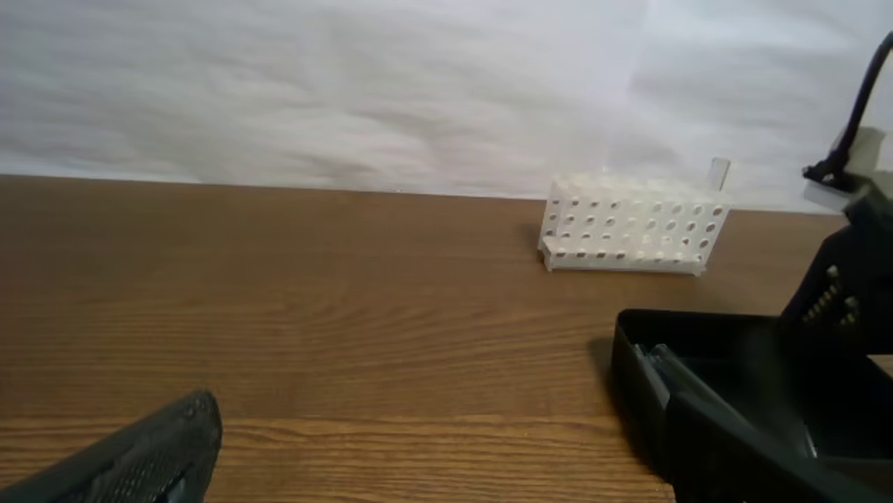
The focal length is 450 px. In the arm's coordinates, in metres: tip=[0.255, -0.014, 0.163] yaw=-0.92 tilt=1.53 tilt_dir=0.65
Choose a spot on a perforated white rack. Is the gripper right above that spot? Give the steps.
Perforated white rack: at (628, 224)
Going straight down, the gripper lands: below the image
Offset right in the image ≈ 0.184 m
Offset up in the image ≈ 0.367 m
Image right, in the arm's axes = (cos(yaw), sin(yaw)) = (cos(-0.92), sin(-0.92)) = (0.606, -0.796)
Image up, in the arm's axes = (-sin(yaw), cos(yaw)) = (0.796, 0.606)
Move = offset right × image right + offset up × image up = 0.184 × (0.606, -0.796) + 0.367 × (0.796, 0.606) = (0.404, 0.076) m
Target = tip + move = (0.255, -0.014) + (0.404, 0.076) = (0.659, 0.062) m
Length of the move = √(0.404² + 0.076²) = 0.411 m
Lined up (within 0.02 m)? 0.411 ≥ 0.02, so no
